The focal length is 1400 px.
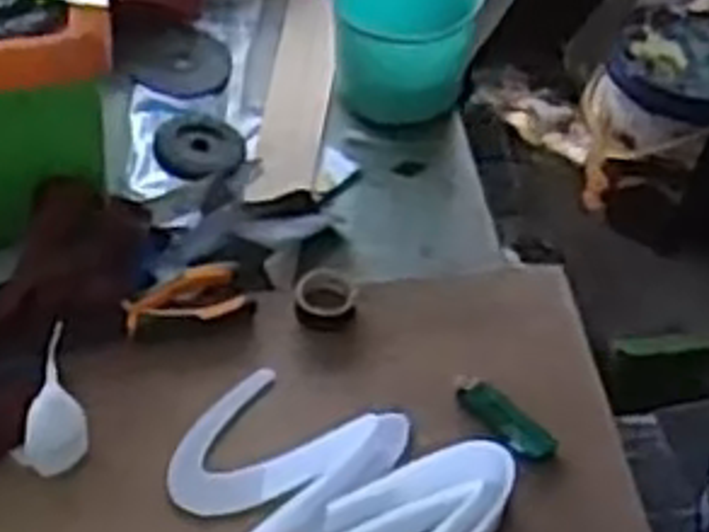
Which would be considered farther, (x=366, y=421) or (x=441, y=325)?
(x=441, y=325)

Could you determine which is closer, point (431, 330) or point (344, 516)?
point (344, 516)

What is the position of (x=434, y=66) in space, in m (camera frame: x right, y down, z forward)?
(0.062, -0.159, 1.159)

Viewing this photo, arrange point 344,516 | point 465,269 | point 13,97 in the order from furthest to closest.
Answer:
point 465,269, point 13,97, point 344,516

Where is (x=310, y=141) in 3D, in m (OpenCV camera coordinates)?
(-0.037, -0.102, 1.163)

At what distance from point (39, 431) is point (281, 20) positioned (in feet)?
1.685

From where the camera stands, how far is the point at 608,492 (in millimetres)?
937

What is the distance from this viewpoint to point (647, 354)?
1837 mm

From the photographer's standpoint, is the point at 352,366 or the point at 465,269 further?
the point at 465,269

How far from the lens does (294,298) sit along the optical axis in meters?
1.033

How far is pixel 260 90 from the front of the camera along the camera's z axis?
1.203 m

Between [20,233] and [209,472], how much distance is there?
0.264 m

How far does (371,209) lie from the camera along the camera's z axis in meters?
1.134

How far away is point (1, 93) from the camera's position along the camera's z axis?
3.223ft

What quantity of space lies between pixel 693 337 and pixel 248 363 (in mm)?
964

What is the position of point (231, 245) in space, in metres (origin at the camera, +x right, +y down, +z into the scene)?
(-0.093, -0.016, 1.053)

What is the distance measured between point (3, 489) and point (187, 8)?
1.740ft

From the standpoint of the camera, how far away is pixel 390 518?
883 mm

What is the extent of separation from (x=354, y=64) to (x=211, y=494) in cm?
41.9

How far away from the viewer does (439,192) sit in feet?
3.779

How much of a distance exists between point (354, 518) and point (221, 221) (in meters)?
0.290

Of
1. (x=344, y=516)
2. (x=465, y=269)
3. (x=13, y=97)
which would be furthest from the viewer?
(x=465, y=269)

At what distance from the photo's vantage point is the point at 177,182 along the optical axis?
3.620ft
